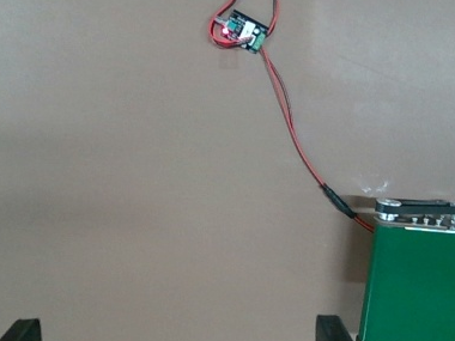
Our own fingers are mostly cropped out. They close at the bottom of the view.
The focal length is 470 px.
Image vertical correction to aim the jaws at the small circuit board near (240, 30) = up
the small circuit board near (240, 30) forward offset from the gripper tips along the approach axis = 411 mm
gripper lateral delta to the small circuit board near (240, 30) = right by 45 mm
